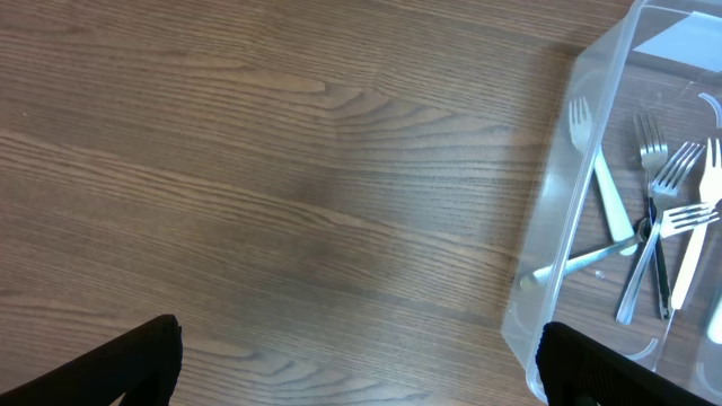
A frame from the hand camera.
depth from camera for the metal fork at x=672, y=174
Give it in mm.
360 mm.
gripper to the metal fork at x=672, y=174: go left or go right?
Right.
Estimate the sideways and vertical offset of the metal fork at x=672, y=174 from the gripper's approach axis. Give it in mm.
Right by 309 mm and down by 60 mm.
